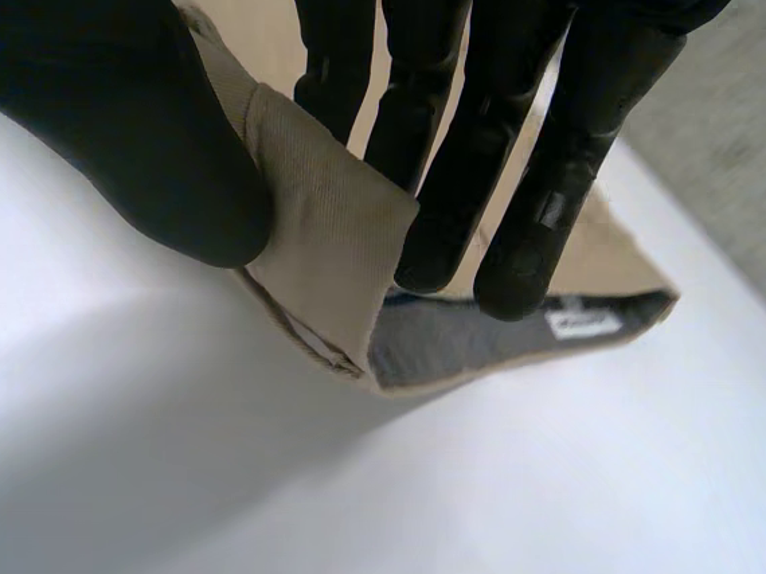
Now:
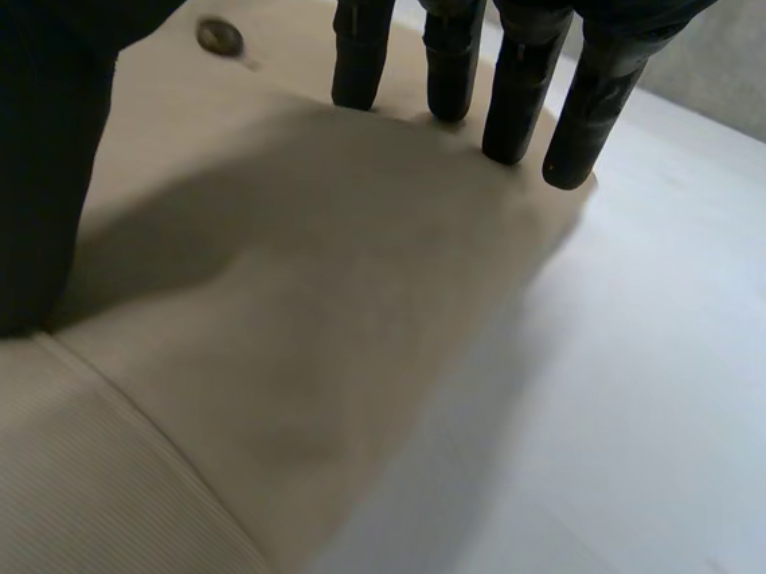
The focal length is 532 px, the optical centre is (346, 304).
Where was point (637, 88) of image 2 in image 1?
[559, 70]
